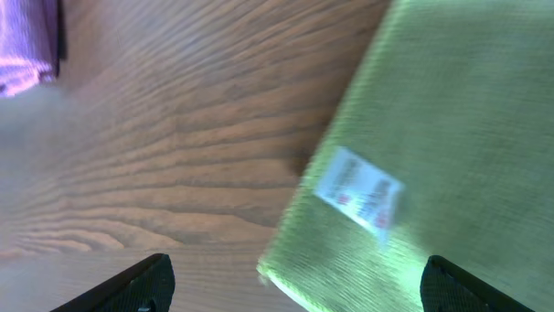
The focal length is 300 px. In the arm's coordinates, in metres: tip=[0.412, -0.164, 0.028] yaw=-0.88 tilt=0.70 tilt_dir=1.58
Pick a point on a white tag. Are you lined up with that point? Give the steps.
White tag: pixel (359, 190)
Spot straight below the gripper: (330, 248)
Error right in the image ~ 0.009 m
Error up in the image ~ 0.024 m
Image right, in the arm's axes = (cos(yaw), sin(yaw)) = (cos(-0.88), sin(-0.88)) = (0.637, -0.771)
Image up, in the arm's axes = (-sin(yaw), cos(yaw)) = (0.771, 0.637)
Move = error right * image right + error up * image up = 0.009 * (0.637, -0.771) + 0.024 * (0.771, 0.637) = (0.024, 0.008) m
Target = tip + move = (0.412, -0.164) + (0.024, 0.008) = (0.436, -0.156) m
Length of the move = sqrt(0.024**2 + 0.008**2) = 0.025 m
Lined up (within 0.02 m)? 0.025 >= 0.02, so no
